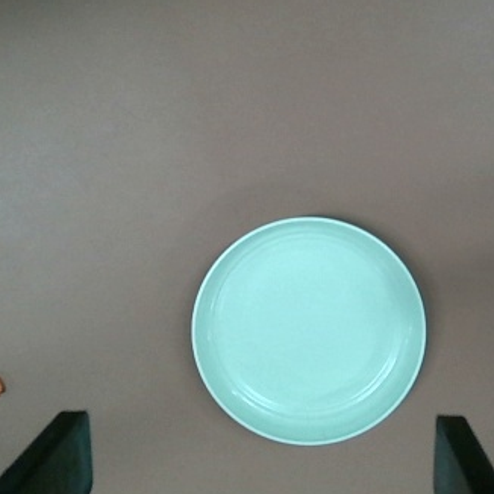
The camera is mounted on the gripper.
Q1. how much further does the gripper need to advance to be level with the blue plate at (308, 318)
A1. About 346 millimeters, forward only.

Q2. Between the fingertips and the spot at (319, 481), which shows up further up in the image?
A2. In the image, the fingertips appear further up.

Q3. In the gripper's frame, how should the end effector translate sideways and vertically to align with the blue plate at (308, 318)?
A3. You'd move 15 millimeters to the right and 72 millimeters down.

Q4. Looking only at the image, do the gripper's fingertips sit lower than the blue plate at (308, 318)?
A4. Yes.

